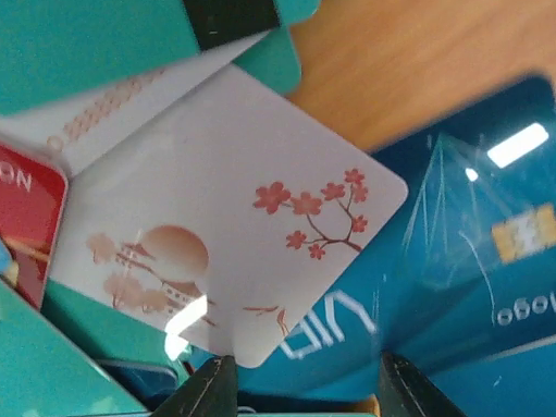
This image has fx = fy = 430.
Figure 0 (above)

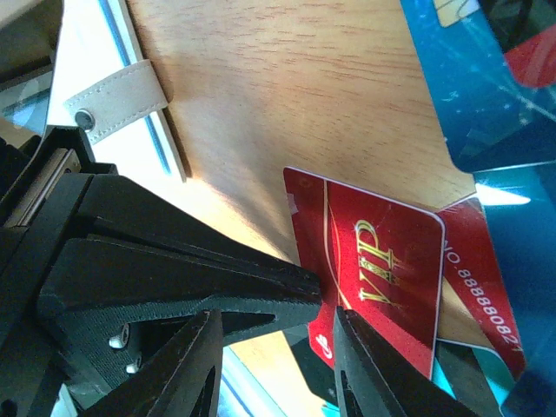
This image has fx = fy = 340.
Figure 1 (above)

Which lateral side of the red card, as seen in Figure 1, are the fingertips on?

left

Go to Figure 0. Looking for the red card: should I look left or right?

left

